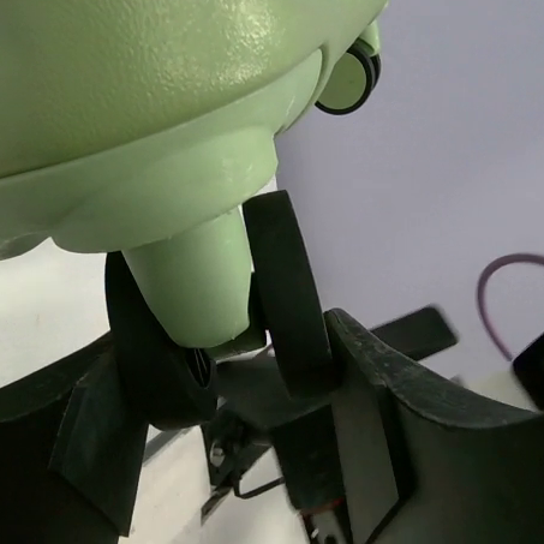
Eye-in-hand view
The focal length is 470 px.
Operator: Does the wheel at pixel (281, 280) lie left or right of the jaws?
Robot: From what I can see, right.
